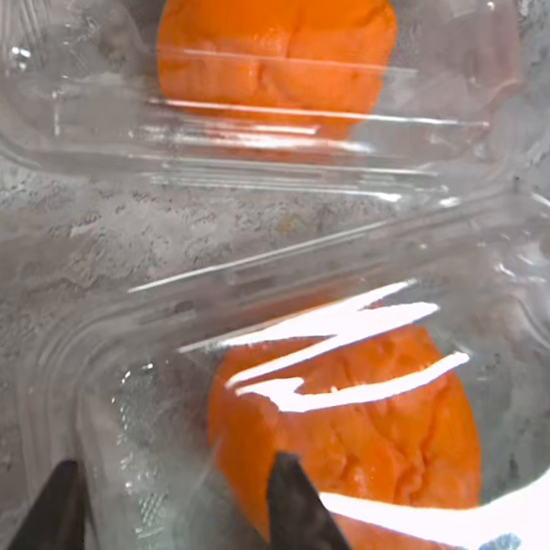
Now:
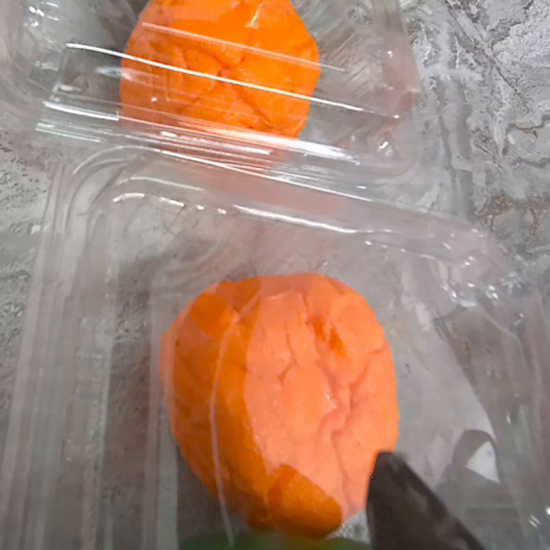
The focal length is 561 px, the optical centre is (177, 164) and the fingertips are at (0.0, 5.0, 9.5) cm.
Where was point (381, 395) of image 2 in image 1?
[456, 446]
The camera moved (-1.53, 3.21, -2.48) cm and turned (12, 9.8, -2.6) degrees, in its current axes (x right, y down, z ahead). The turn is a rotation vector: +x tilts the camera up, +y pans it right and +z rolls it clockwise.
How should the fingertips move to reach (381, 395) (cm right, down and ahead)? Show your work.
In image 1: (456, 446)
Lens distortion: small
Corrected for the turn = (456, 446) rotated by (-12, -9.8, 2.6) degrees = (358, 597)
Shift in y = 597 - 395 = 202 px
Pixels from centre = 597 - 164 = 433 px
Depth = (focal length × move down - pixels from centre × move ahead) / shift = (561 × 3.21 - 433 × (-2.48)) / 202 = (1800.81 - (-1073.84)) / 202 = 2874.65 / 202 = 14.2 cm
Right of the camera ≈ 5.2 cm
Down from the camera ≈ 5.5 cm
From the fingertips = (right, down, depth) - fingertips = (5.2, 5.5, 14.2) - (0.0, 5.0, 9.5) = (5.2, 0.5, 4.7) cm
Would closing now pinch that exact spot? no
